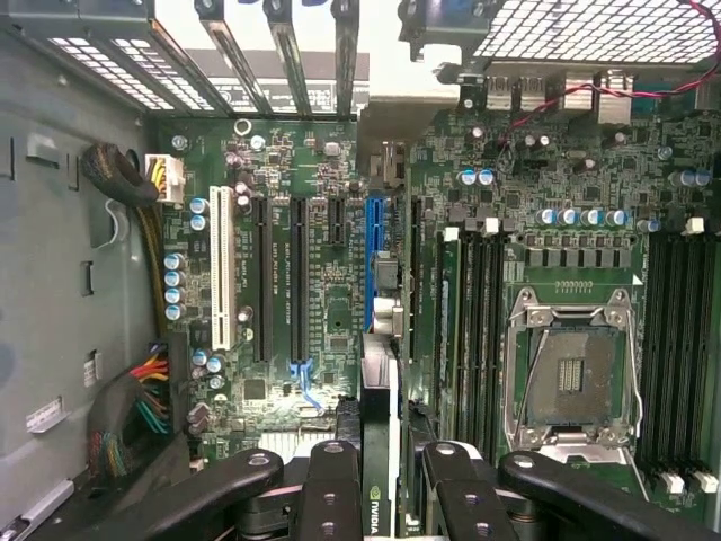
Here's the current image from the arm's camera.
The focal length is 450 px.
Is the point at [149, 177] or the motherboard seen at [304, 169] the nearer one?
The point at [149, 177].
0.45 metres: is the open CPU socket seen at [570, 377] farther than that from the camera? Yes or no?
No.
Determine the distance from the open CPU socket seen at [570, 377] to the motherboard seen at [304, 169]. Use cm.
19.4 centimetres.
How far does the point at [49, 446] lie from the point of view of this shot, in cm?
15.9 centimetres.
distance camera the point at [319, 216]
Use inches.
9.7 inches.
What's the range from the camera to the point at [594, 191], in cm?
25.0 centimetres.
